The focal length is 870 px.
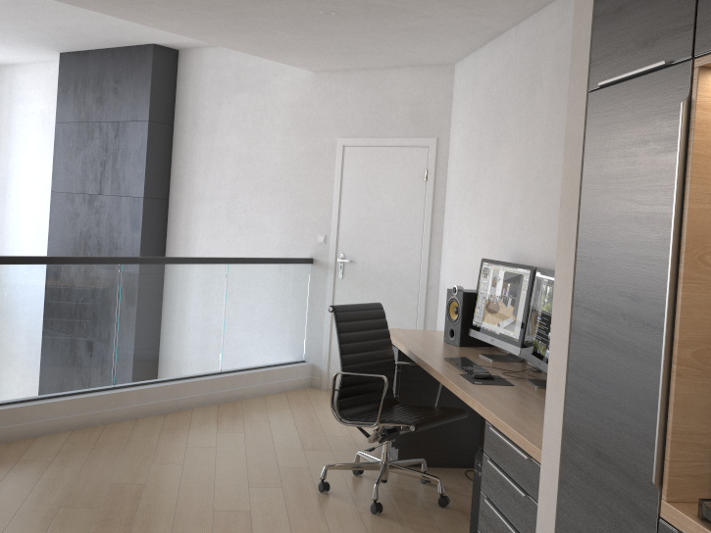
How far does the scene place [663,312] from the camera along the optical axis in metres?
2.12

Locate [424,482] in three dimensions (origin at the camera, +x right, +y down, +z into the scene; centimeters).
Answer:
(38, 121, 493)

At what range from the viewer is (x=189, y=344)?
643 cm

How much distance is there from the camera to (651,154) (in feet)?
7.28

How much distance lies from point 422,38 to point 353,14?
73cm

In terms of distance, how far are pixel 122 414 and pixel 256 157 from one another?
290cm

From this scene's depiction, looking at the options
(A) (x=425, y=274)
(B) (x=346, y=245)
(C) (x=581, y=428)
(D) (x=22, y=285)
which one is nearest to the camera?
(C) (x=581, y=428)

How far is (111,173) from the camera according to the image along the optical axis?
858 centimetres

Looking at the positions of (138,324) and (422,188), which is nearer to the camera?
(138,324)

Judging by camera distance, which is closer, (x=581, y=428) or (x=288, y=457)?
(x=581, y=428)

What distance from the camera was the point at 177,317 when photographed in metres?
6.30

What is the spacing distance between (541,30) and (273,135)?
344cm

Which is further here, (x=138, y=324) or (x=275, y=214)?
(x=275, y=214)

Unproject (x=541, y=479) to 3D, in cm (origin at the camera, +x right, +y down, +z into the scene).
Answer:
(60, 69, 284)

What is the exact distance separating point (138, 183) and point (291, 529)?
16.5ft

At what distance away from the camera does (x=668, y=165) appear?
7.00 ft

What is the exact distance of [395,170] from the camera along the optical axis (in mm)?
6950

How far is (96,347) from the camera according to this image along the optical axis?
5759mm

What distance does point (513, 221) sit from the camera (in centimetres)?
508

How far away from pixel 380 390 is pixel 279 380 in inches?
93.5

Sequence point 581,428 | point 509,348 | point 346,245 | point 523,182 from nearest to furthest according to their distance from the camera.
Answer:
point 581,428, point 509,348, point 523,182, point 346,245

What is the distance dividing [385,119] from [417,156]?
0.44 m

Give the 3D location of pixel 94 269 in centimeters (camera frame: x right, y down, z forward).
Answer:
(-171, 2, 569)
